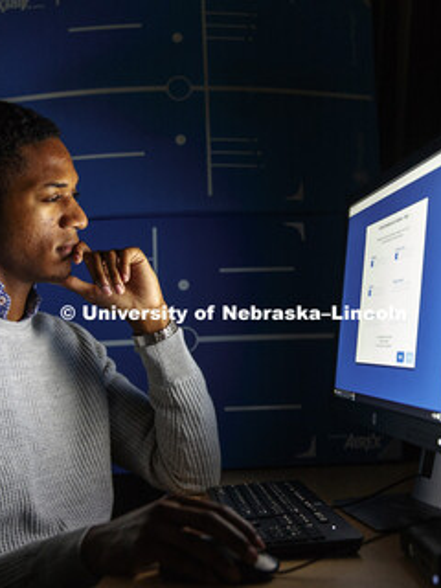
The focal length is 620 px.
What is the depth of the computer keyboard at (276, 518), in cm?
80.2
